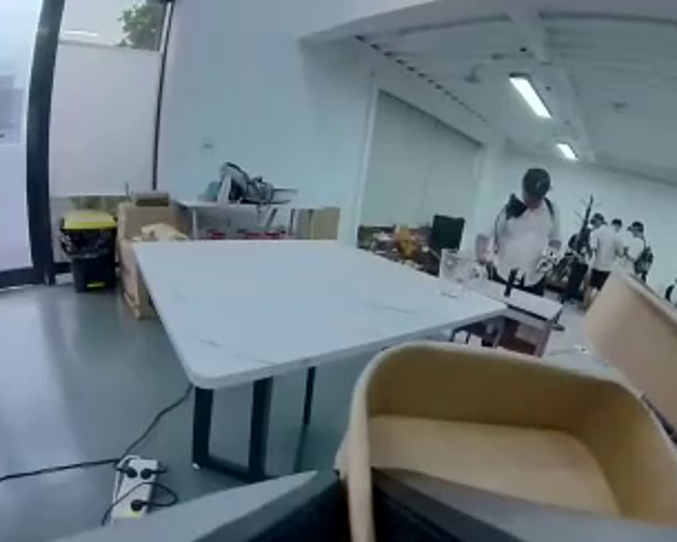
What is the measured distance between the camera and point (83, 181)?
230.9 centimetres

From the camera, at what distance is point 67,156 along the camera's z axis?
2.182 metres

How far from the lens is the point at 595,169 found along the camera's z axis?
480.5cm

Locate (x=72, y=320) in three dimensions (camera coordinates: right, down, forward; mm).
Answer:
(-1678, 275, 1766)

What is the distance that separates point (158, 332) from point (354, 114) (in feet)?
10.173

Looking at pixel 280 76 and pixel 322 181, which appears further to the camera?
pixel 322 181

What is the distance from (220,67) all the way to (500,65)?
110.05 inches

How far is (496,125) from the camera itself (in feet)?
17.561

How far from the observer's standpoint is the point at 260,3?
103.71 inches

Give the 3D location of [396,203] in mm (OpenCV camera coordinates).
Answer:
(821, -977, 4764)

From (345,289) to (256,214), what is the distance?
7.004 feet

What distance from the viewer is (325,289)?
0.652 metres

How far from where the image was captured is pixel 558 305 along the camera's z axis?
1896 mm

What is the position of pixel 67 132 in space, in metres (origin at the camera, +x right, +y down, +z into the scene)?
(-2.082, -1.137, 2.133)

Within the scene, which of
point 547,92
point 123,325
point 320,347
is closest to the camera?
point 320,347

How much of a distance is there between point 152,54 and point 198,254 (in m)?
2.697

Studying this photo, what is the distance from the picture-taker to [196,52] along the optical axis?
8.026 feet

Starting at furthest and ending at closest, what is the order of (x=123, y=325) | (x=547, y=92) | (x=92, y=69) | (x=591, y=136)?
1. (x=591, y=136)
2. (x=547, y=92)
3. (x=92, y=69)
4. (x=123, y=325)

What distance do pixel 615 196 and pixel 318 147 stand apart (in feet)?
16.058

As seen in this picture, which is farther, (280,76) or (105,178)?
(280,76)

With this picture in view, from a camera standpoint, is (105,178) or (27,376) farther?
(105,178)

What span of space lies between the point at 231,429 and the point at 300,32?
3424mm

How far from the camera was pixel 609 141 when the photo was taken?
4187 mm
